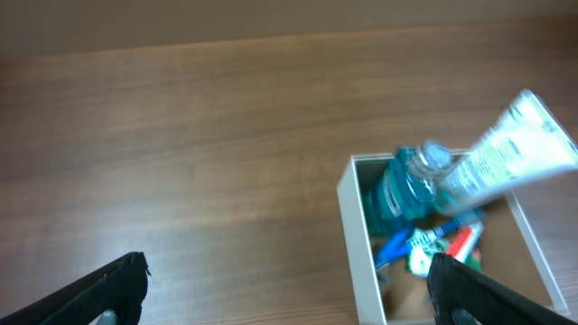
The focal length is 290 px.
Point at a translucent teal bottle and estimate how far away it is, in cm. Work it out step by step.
Pixel: (398, 199)
Opposite edges: (385, 172), (433, 210)
Span in pixels = sqrt((433 - 385)^2 + (210 - 172)^2) = 61 px
Actual span: about 7.0 cm
Distance from the camera = focal length * actual span / span in pixels = 290 * 7.0 / 61 = 33.3 cm
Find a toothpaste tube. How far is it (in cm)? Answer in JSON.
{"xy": [525, 152], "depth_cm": 27.4}
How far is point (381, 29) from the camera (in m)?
0.610
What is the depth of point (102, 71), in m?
0.542
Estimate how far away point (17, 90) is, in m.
0.518
